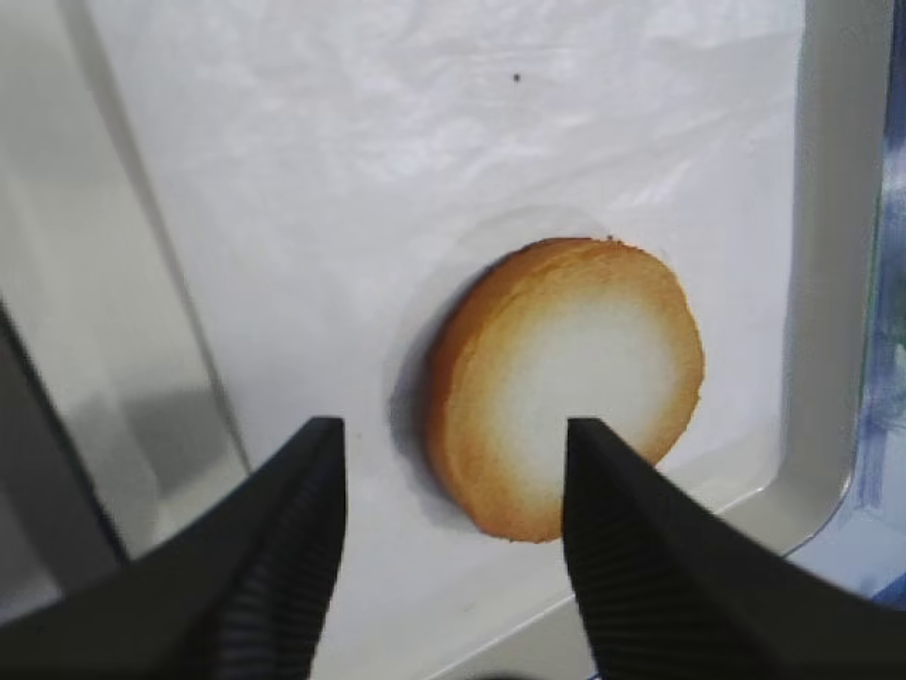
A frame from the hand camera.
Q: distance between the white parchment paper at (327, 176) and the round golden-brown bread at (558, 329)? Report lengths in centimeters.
7.7 cm

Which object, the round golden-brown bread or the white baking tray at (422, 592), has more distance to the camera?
The white baking tray

